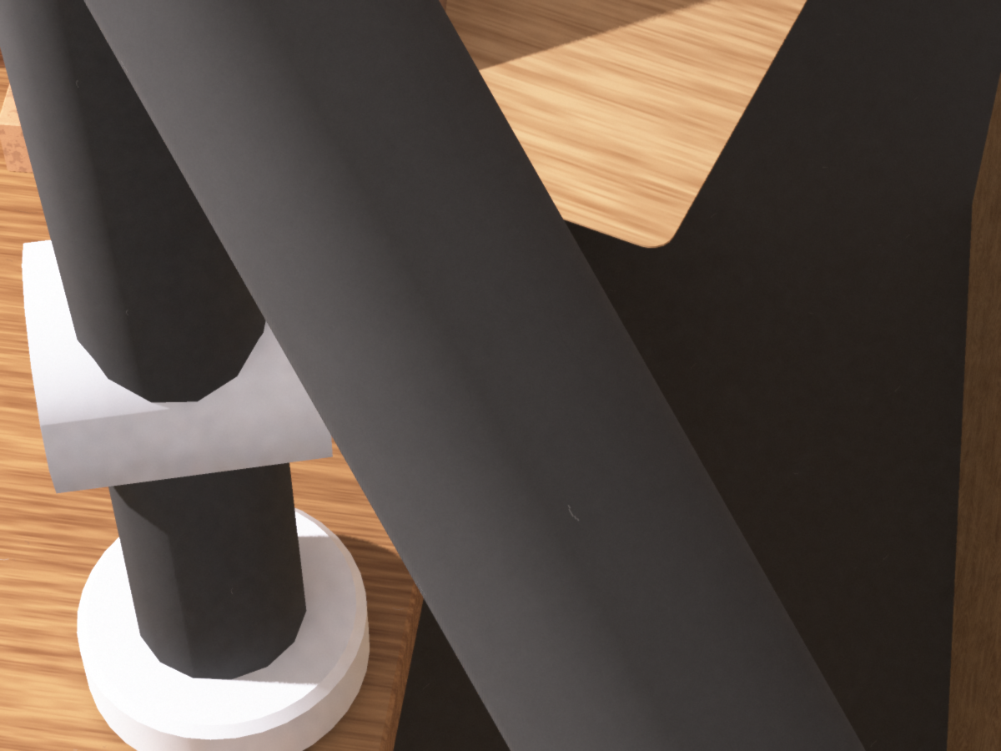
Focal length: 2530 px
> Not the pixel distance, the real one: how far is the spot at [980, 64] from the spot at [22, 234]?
138.7 centimeters
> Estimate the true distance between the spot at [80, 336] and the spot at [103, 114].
16.5 centimeters
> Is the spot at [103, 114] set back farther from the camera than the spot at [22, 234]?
No
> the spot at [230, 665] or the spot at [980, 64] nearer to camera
The spot at [230, 665]
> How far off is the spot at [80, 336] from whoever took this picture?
83.3 centimeters
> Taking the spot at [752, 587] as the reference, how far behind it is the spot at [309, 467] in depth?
55.8 centimeters
